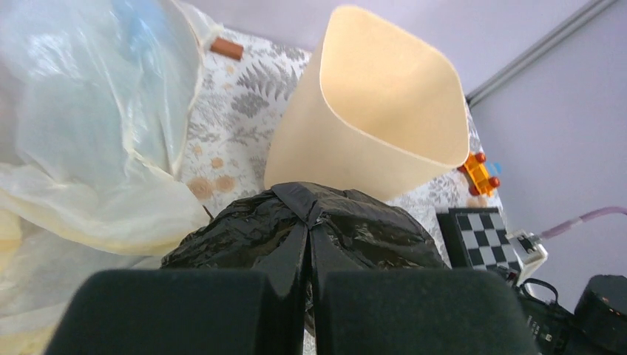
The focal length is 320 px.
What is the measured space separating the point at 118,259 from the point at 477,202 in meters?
0.739

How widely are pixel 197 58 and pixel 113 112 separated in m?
0.181

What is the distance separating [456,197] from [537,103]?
34.1 cm

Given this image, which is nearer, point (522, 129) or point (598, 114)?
point (598, 114)

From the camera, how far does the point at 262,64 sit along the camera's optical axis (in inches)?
25.92

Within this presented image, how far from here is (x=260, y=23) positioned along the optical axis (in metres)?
0.661

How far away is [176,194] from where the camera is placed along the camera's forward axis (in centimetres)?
32.6

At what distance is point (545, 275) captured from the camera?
760mm

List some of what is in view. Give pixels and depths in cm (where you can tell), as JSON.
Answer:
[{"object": "bin", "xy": [377, 119], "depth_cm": 56.9}, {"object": "film", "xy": [310, 222]}]

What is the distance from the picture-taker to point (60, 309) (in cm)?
36.4

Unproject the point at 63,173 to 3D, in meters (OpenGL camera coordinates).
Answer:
(-0.233, 0.007, -0.291)

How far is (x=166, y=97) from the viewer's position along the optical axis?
33.4 cm

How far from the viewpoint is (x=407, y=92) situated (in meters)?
0.502

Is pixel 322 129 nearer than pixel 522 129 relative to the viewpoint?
Yes

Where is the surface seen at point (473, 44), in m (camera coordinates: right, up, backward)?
(0.391, 0.336, -0.777)

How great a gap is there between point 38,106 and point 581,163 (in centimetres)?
94.5

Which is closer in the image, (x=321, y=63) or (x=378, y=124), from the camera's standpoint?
(x=321, y=63)

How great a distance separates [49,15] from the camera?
10.02 inches
